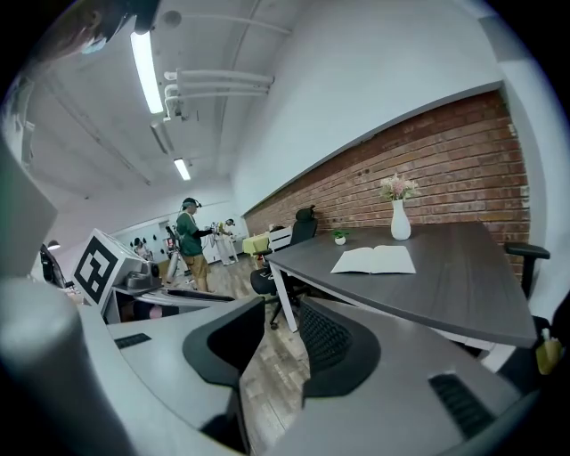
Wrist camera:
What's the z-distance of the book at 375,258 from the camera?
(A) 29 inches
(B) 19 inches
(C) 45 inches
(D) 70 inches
(B) 19 inches
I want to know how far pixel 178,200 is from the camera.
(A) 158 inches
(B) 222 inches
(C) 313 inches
(A) 158 inches
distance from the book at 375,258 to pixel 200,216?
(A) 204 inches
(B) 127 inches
(A) 204 inches
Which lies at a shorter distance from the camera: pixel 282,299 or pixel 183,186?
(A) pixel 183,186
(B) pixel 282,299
(B) pixel 282,299
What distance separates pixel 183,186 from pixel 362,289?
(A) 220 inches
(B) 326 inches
(A) 220 inches
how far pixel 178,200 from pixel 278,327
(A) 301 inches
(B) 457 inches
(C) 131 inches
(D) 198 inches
(D) 198 inches
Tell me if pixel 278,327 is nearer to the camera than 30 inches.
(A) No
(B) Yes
(A) No
